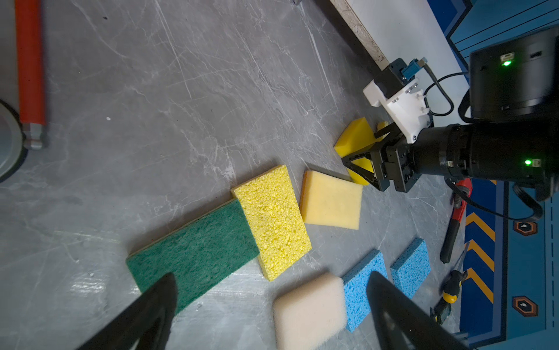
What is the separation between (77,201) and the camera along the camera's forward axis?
0.558ft

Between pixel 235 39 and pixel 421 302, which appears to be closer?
pixel 235 39

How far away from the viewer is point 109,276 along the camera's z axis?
0.179m

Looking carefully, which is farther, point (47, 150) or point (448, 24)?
point (448, 24)

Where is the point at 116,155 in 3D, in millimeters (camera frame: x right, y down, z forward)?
(-148, -14, 184)

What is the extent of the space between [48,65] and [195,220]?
0.174 metres

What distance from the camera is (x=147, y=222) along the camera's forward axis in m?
0.195

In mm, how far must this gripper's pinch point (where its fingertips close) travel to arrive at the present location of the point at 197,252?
131

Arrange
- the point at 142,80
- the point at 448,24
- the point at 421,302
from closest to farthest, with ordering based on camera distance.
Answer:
the point at 142,80 < the point at 421,302 < the point at 448,24

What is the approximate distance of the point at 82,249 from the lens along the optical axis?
0.171 meters

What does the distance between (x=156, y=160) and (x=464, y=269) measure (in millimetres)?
891

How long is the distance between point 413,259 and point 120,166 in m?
0.527

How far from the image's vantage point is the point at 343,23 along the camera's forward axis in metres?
0.349

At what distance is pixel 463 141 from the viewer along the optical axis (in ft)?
0.711

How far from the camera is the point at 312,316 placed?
0.263m

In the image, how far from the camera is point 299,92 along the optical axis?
0.295 metres

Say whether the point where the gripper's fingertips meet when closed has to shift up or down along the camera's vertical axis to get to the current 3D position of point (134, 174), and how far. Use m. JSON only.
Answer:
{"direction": "up", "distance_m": 0.048}

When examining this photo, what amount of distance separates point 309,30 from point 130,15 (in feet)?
0.780

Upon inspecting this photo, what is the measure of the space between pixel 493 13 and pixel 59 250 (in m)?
0.891

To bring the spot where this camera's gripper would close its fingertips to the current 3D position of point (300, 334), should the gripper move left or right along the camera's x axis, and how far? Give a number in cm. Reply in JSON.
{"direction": "right", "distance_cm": 3.5}

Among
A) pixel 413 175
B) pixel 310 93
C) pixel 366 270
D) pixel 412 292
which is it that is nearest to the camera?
pixel 413 175

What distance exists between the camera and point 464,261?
2.052 feet

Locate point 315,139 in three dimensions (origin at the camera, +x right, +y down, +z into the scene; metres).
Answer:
(0.067, -0.047, 0.307)

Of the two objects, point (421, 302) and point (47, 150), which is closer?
point (47, 150)

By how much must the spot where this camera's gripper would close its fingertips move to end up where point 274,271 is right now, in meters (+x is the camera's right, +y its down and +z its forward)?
(0.001, 0.066, 0.150)

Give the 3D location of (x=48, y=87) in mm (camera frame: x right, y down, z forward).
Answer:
(-188, -66, 163)

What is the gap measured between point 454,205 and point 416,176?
42.6cm
